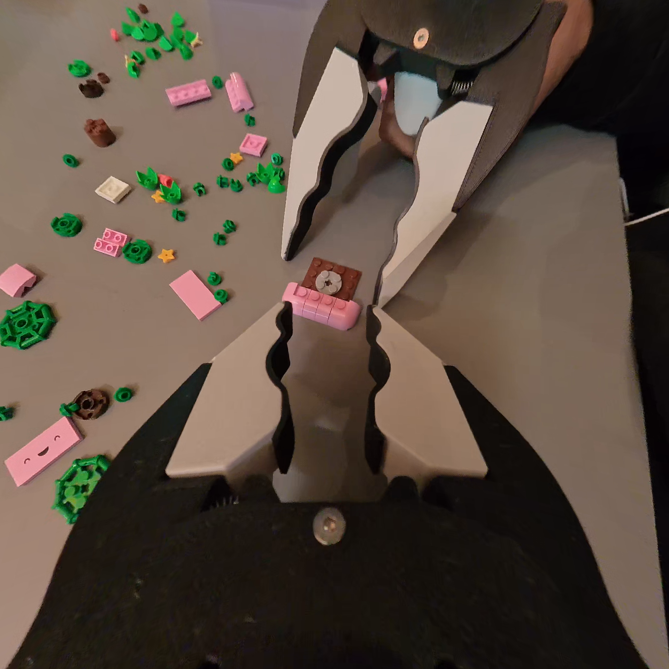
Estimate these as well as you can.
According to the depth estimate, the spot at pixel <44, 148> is 8.3 inches from the camera.
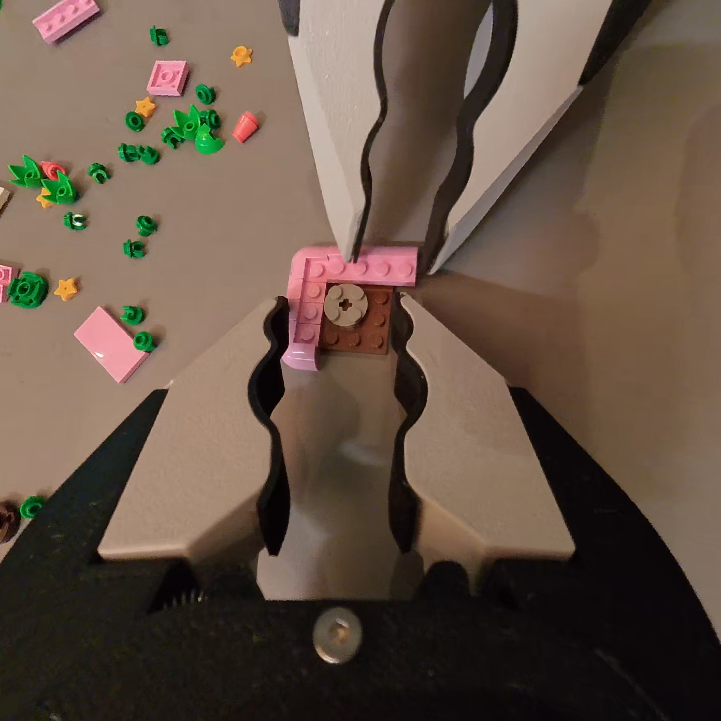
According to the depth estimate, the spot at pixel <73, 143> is 7.6 inches from the camera.
